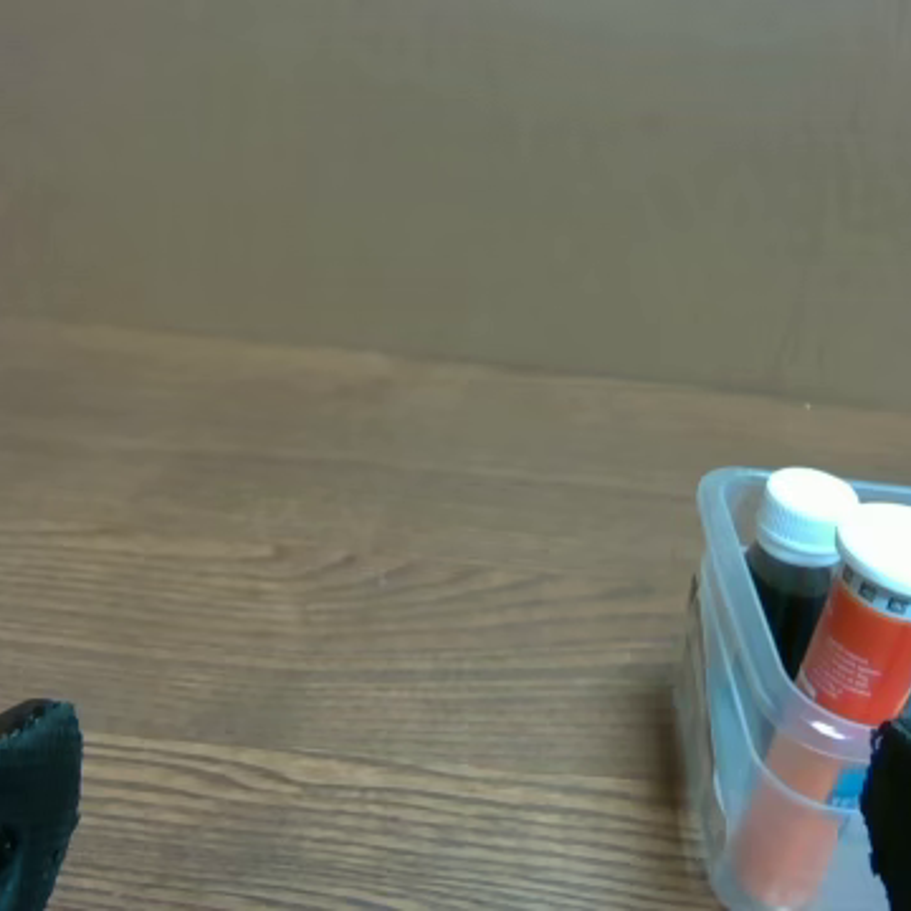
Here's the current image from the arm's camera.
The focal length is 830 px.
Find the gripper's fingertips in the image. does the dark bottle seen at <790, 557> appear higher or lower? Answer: higher
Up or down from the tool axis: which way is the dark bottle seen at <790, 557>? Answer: down
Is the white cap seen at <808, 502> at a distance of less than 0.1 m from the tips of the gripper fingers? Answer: no
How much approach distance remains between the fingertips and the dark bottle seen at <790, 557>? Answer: roughly 0.153 m
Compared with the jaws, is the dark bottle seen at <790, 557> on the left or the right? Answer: right
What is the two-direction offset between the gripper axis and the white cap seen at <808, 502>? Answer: right by 0.108 m, then down by 0.056 m
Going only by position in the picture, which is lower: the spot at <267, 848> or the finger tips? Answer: the spot at <267, 848>
